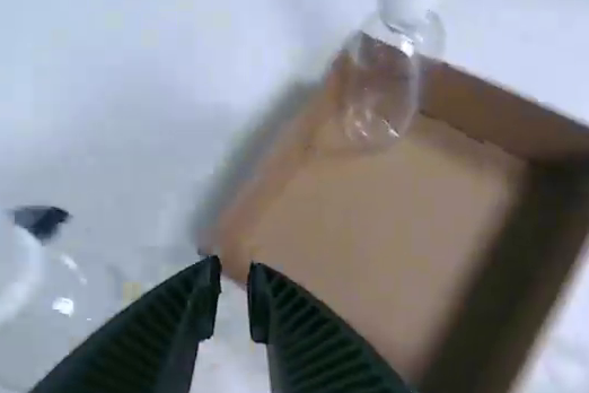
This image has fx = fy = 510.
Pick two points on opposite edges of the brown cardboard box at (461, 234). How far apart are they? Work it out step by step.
Actual span ≈ 16.5 cm
Opposite edges: (283, 131), (560, 292)
Span in the image = √((560 − 283)² + (292 − 131)²) = 320 px
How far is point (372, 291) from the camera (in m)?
0.300
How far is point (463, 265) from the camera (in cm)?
30.1
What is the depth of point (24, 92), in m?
0.357
